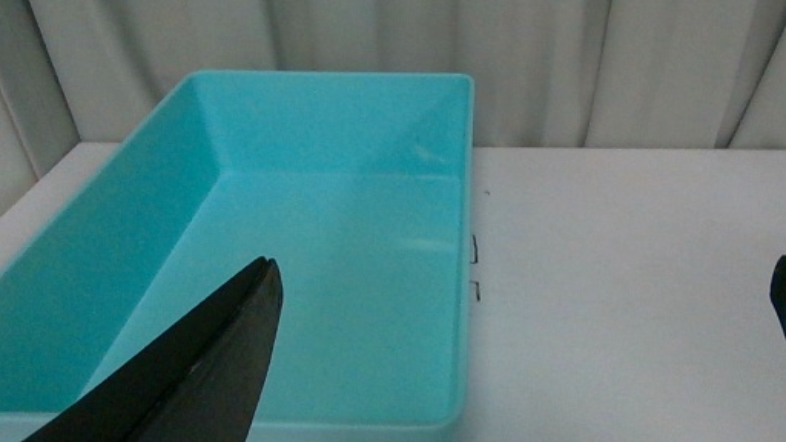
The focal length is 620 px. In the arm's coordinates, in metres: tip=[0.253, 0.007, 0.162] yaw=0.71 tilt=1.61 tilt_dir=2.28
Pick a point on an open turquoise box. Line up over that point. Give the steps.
Open turquoise box: at (155, 215)
Going straight down, the gripper lands: below the image
Error right in the image ≈ -0.231 m
Error up in the image ≈ 0.296 m
Image right, in the arm's axes = (cos(yaw), sin(yaw)) = (cos(0.71), sin(0.71)) = (0.758, 0.652)
Image up, in the arm's axes = (-sin(yaw), cos(yaw)) = (-0.652, 0.758)
Move = error right × image right + error up × image up = -0.231 × (0.758, 0.652) + 0.296 × (-0.652, 0.758) = (-0.368, 0.074) m
Target = tip + move = (0.253, 0.007) + (-0.368, 0.074) = (-0.115, 0.081) m
Distance to move = √((-0.368)² + 0.074²) = 0.375 m
Lined up before moving (within 0.02 m)? 0.375 ≥ 0.02, so no
